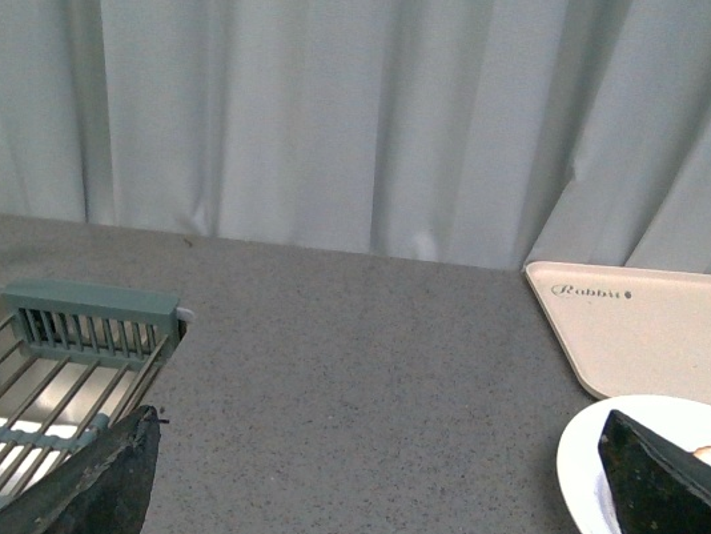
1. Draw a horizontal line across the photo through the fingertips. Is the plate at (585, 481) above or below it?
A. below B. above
A. below
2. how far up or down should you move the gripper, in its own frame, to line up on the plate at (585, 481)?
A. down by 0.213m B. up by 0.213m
A. down by 0.213m
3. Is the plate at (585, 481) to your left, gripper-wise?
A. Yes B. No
B. No
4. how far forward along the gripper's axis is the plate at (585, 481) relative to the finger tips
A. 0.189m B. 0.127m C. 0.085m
A. 0.189m
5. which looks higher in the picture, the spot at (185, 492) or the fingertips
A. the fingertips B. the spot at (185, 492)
A. the fingertips
